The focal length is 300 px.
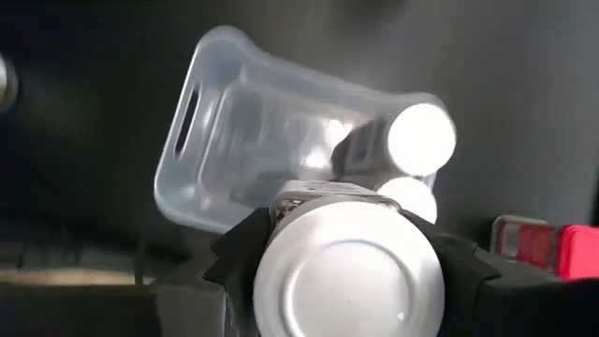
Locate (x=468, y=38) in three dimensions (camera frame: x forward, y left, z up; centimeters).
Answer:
(33.3, -18.2, 14.6)

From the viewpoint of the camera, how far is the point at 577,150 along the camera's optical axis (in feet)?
1.117

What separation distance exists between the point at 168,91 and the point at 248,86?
0.076 meters

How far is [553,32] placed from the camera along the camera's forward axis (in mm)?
347

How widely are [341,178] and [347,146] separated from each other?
32mm

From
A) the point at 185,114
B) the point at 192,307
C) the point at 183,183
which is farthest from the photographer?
the point at 183,183

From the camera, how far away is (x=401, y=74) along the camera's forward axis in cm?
32.1

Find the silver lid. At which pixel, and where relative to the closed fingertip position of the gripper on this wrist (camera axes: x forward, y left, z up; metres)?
(280,245), offset (-0.038, 0.016, 0.001)

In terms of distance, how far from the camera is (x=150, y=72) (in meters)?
0.288

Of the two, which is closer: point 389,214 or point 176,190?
point 389,214

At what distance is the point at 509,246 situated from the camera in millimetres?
297

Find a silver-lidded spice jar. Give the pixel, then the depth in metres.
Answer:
[345,277], 0.070 metres

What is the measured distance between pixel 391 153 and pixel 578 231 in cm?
18.1

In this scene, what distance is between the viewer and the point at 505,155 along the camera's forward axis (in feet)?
1.080

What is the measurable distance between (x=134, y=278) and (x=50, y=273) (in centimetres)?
7.0

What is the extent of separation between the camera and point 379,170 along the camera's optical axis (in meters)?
0.221

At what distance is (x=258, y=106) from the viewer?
0.299m

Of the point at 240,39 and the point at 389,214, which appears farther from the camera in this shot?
the point at 240,39

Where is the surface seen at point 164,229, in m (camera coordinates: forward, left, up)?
(0.280, 0.130, -0.055)
